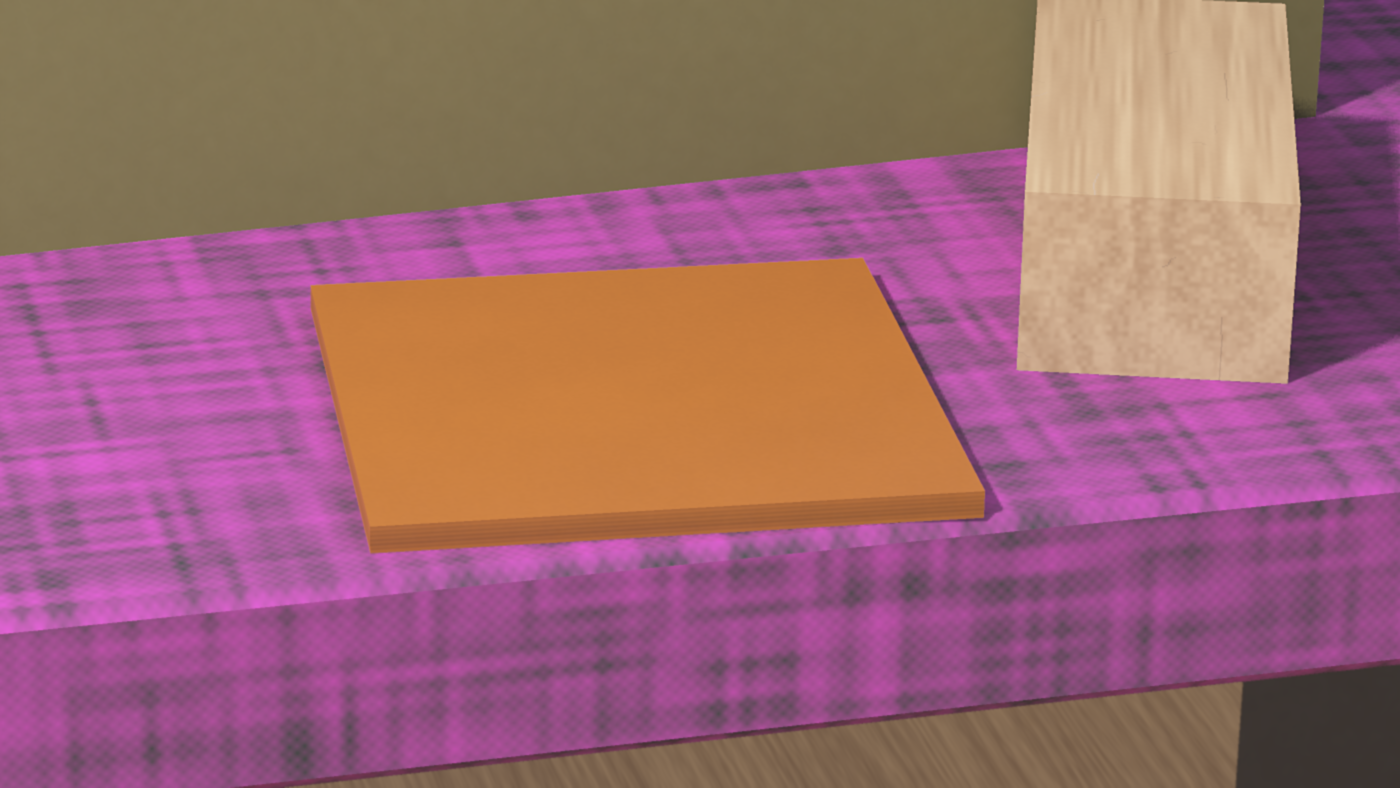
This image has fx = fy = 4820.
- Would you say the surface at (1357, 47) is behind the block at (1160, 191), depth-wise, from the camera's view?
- Yep
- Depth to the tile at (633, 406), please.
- 672 millimeters
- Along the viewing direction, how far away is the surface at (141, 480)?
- 656 millimeters
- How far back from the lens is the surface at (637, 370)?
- 683 millimeters
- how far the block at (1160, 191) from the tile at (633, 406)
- 82 millimeters
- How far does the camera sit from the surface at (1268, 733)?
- 1793 millimeters
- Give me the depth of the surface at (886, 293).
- 721 millimeters
